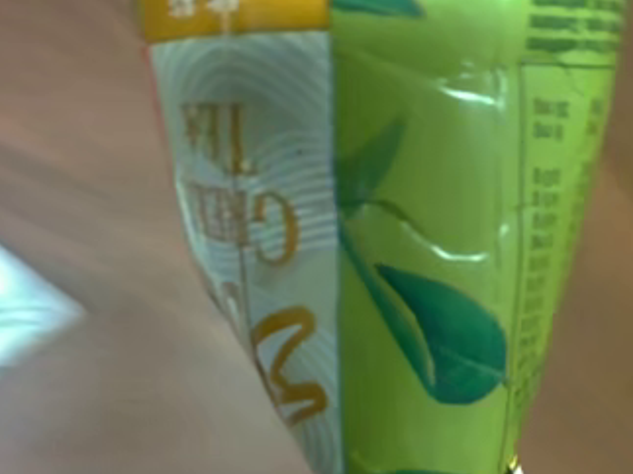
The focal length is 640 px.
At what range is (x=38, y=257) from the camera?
1.109 feet

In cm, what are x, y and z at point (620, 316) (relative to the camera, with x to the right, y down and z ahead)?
(21.2, 5.6, 41.9)

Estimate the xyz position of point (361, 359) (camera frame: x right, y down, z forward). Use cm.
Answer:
(0.5, 1.2, 6.4)

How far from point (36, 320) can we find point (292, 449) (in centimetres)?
14.3

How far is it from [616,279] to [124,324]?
31.7 cm

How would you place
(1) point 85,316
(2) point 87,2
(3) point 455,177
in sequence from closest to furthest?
(3) point 455,177 → (1) point 85,316 → (2) point 87,2

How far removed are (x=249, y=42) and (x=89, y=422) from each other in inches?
12.09

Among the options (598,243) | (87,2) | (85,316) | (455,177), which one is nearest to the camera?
(455,177)

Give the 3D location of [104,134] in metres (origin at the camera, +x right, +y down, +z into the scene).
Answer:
(-0.109, -0.055, 0.356)

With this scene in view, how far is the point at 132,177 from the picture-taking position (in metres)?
0.35

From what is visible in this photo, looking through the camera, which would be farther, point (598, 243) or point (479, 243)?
point (598, 243)

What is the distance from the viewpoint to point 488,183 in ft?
0.20

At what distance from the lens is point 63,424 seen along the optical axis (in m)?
0.33

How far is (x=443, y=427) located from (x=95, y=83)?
338mm

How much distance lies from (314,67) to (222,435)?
12.30 inches

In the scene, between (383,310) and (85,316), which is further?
(85,316)

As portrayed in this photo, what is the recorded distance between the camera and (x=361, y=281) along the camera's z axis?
0.206ft

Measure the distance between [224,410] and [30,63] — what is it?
206 millimetres

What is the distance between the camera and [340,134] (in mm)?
60

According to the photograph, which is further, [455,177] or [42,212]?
[42,212]

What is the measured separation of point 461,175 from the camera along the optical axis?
59 mm

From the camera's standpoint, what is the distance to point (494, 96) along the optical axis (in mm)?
58

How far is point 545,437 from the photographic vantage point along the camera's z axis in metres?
0.39
